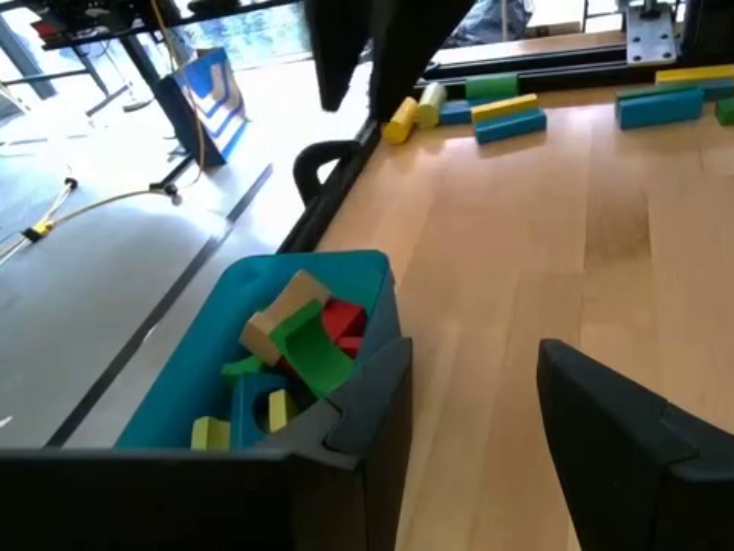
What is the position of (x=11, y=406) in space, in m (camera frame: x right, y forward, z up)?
(-1.224, 1.834, -0.454)

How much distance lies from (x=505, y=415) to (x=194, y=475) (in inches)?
10.99

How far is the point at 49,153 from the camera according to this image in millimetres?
3760

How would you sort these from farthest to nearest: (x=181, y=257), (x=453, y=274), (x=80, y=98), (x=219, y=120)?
(x=80, y=98) > (x=219, y=120) > (x=181, y=257) > (x=453, y=274)

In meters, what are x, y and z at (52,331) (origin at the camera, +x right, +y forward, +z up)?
(-1.255, 2.115, -0.226)

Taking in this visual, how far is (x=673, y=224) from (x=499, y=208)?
0.466ft

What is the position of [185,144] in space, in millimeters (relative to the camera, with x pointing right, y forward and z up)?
(-1020, 2935, 743)

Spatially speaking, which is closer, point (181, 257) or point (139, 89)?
point (181, 257)

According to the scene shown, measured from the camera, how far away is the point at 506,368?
31.3 centimetres

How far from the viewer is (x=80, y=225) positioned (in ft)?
9.119

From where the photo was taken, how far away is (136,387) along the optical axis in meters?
1.720

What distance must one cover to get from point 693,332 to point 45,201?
3.580 metres

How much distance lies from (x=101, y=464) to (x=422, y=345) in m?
0.317

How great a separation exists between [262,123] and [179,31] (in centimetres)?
64.5

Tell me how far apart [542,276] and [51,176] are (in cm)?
379.9

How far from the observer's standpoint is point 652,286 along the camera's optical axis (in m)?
0.324

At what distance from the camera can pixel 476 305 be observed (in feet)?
1.182

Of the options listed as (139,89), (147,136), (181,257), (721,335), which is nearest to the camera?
(721,335)

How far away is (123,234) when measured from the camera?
2.578m

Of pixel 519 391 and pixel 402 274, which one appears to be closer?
pixel 519 391

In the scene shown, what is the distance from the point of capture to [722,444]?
57 mm

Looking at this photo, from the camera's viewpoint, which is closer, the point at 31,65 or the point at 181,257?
the point at 181,257

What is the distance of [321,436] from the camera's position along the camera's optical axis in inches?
2.54
